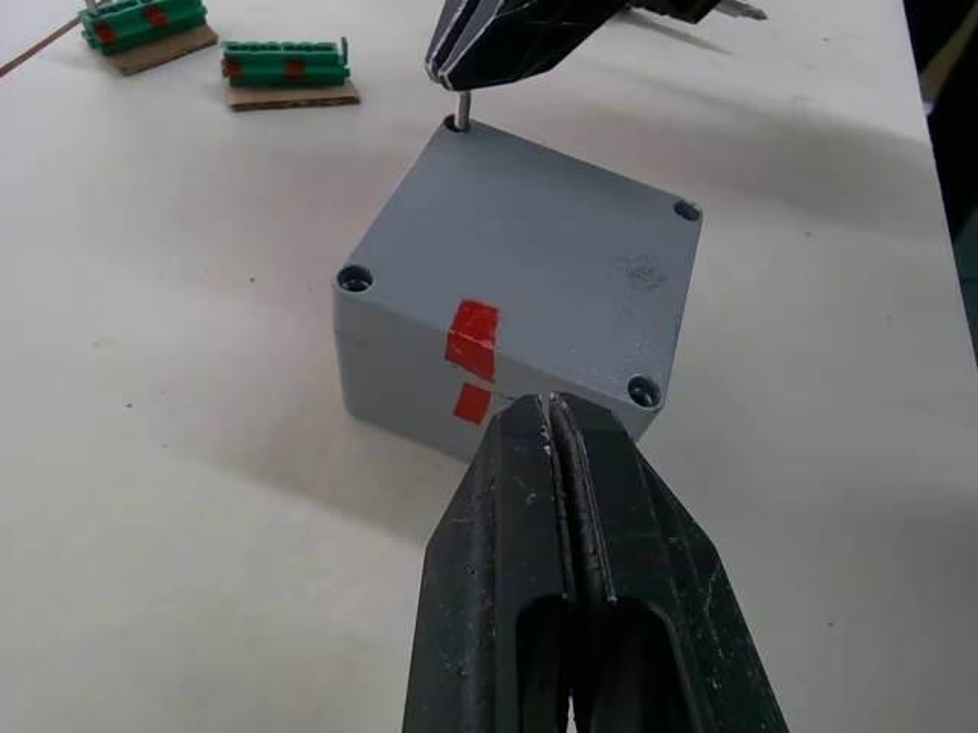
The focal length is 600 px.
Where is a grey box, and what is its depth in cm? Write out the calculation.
Position in the image: (578, 252)
Edges: (356, 247), (671, 365)
Size in pixels = sqrt((671 - 356)^2 + (365 - 247)^2) = 336 px
True size: about 7.5 cm
Depth = focal length * true size / size in pixels = 600 * 7.5 / 336 = 13.4 cm
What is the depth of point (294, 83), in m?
0.239
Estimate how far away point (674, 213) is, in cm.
16.1
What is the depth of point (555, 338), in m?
0.131
